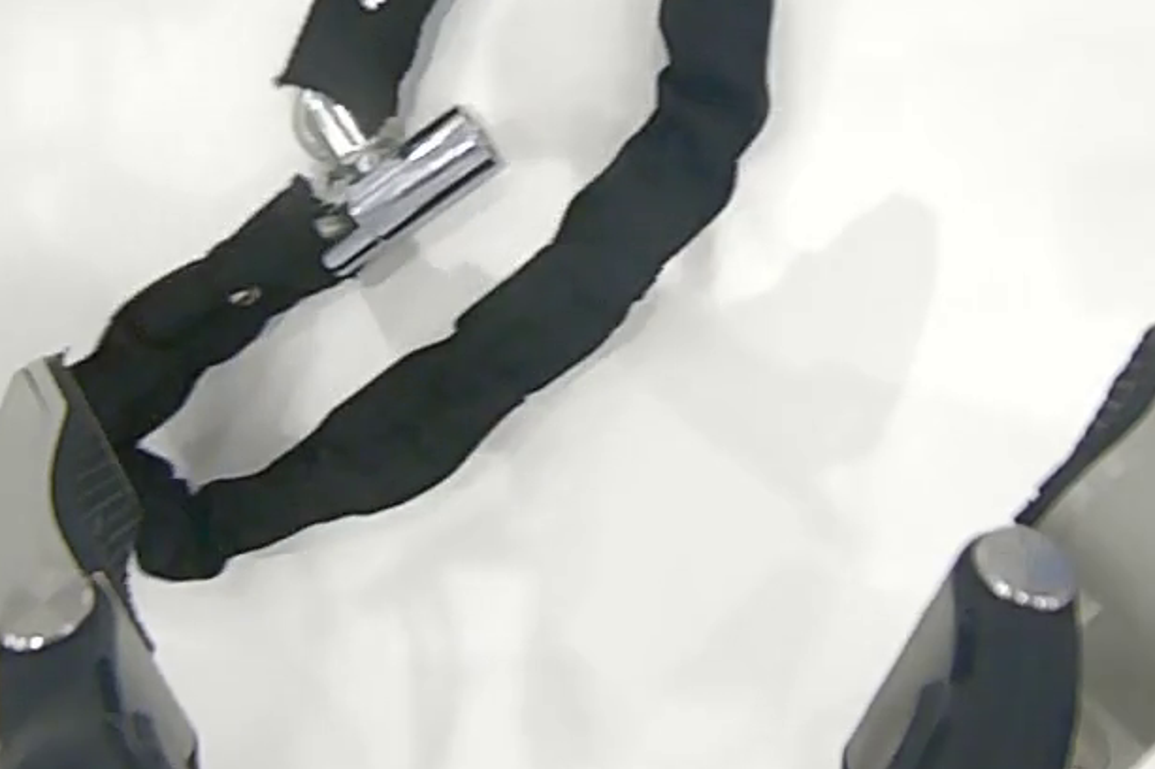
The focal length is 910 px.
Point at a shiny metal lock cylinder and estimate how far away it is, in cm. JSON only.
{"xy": [402, 191], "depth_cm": 21.6}
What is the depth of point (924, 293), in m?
0.221
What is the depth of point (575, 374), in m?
0.233
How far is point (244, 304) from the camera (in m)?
0.211
